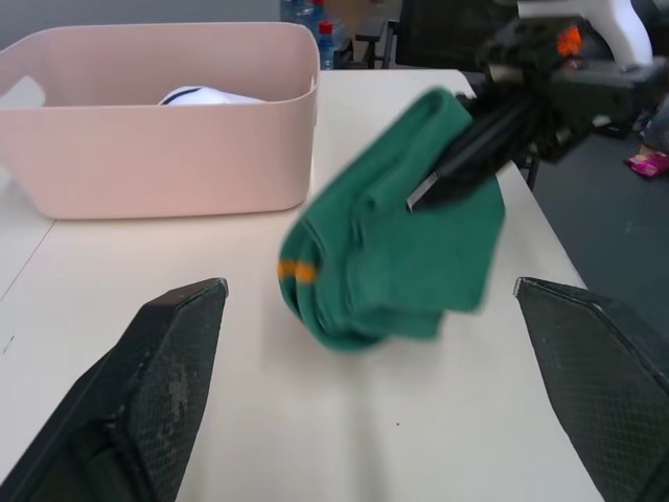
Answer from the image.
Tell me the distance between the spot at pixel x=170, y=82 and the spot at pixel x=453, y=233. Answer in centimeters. 34.0 cm
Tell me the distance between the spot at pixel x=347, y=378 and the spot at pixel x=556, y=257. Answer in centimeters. 18.6 cm
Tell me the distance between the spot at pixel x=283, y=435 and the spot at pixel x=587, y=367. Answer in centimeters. 17.8 cm
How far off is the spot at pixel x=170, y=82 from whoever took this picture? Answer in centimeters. 40.2 cm
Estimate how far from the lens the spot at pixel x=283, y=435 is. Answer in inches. 8.5 in
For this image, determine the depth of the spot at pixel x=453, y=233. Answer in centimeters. 19.4 cm
